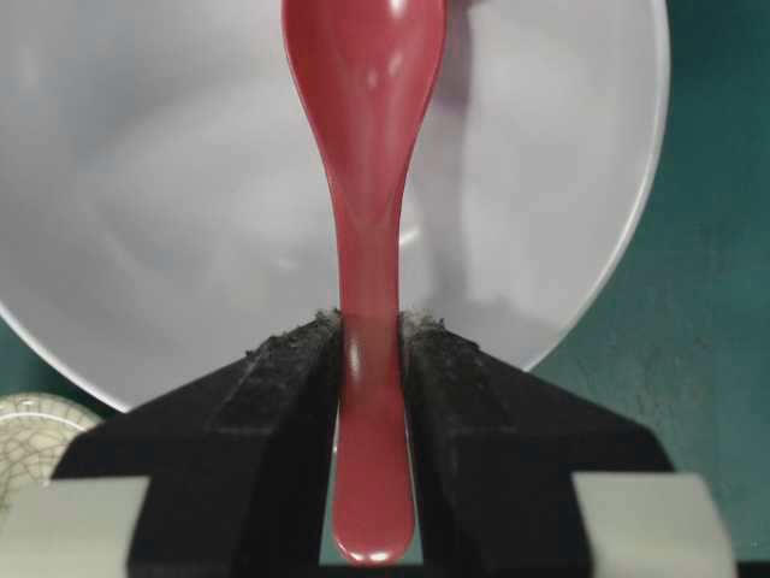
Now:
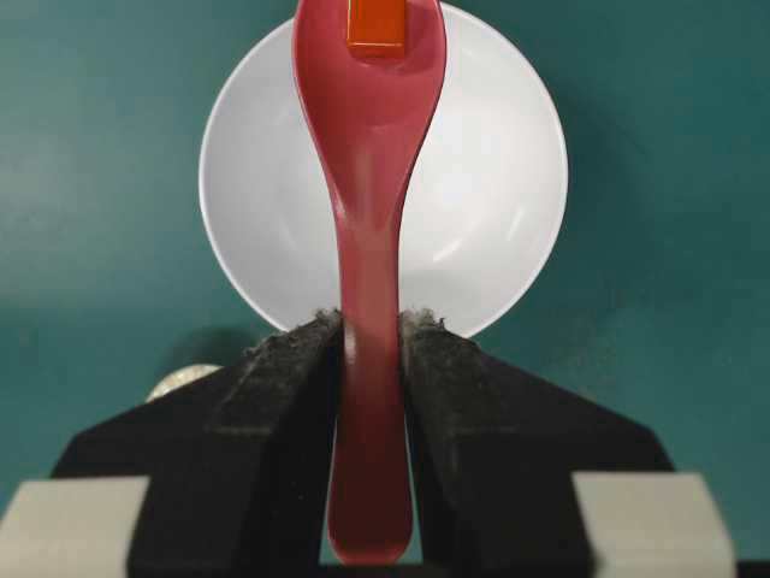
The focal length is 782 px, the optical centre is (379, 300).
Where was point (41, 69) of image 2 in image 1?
out of view
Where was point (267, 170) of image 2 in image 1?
[90, 54]
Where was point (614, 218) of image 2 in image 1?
[738, 105]
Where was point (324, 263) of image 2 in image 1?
[221, 212]
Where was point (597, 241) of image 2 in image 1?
[704, 148]
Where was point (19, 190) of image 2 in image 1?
out of view
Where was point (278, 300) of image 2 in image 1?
[127, 317]
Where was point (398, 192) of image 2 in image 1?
moved
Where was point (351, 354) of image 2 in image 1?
moved
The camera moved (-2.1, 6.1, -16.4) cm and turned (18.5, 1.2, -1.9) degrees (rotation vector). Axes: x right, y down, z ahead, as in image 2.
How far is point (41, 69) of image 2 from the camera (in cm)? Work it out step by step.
In image 1: out of view, so can't triangulate
Depth ≈ 40.3 cm
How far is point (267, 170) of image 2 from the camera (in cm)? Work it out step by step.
In image 1: (90, 54)
Lens distortion: small
With the camera's turn undone = (90, 54) rotated by (-18.5, -1.2, 1.9) degrees = (89, 304)
Disparity in x = 89 − 267 = -178 px
Pixels from centre = 89 − 379 = -290 px
Depth = (focal length × move right − pixels from centre × move ahead) / disparity = (782 × (-2.1) − (-290) × (-16.4)) / (-178) = (-1642.2 − 4756) / (-178) = -6398.2 / (-178) = 35.9 cm
